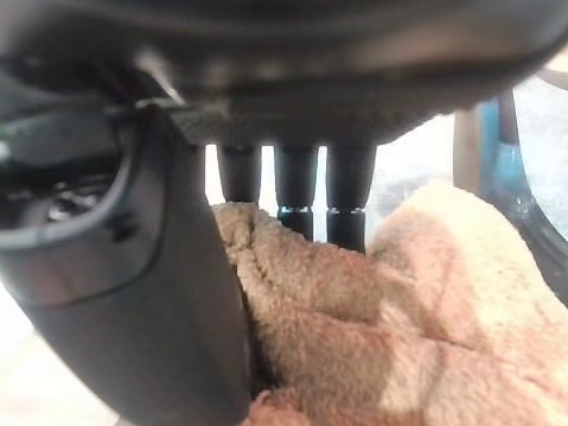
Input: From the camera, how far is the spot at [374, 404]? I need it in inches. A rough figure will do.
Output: About 3 in
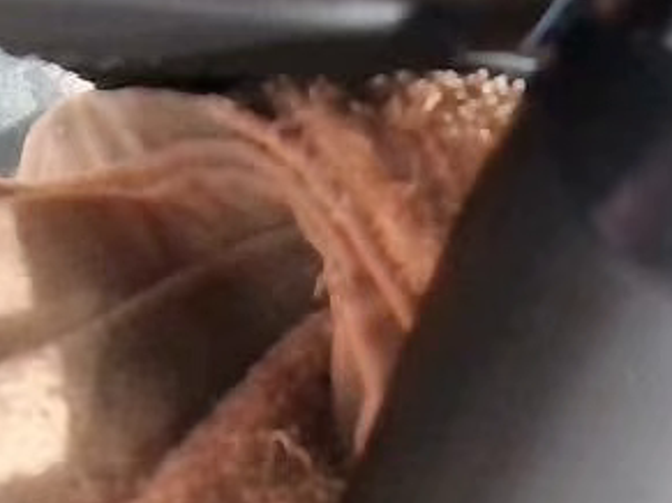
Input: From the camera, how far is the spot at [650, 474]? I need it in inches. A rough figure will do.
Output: About 2 in
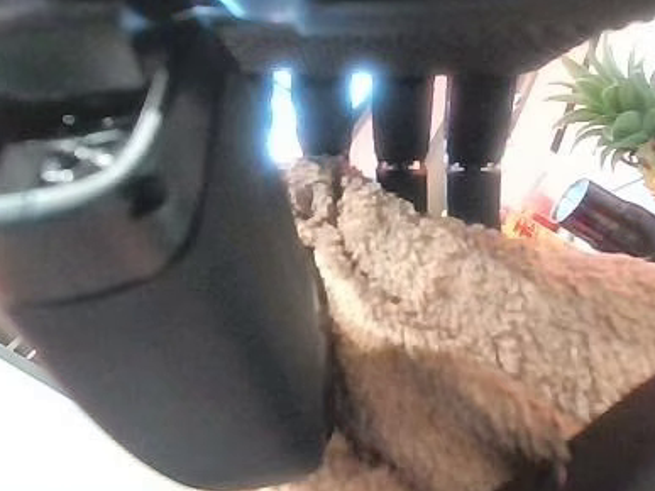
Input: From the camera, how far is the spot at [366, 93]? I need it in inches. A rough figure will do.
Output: About 5 in
